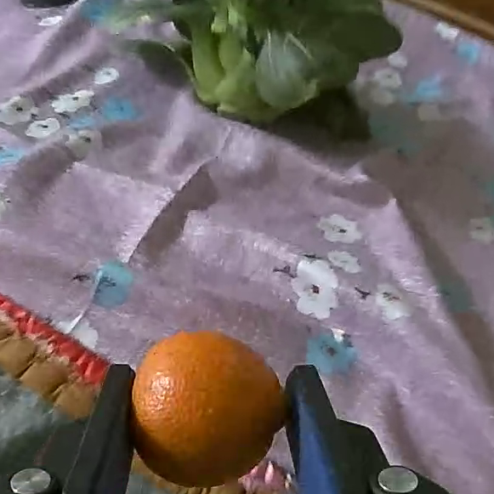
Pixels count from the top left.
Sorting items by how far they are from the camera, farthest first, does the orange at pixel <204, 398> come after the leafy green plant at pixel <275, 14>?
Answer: yes
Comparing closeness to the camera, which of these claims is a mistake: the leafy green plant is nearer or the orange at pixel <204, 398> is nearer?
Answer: the leafy green plant is nearer
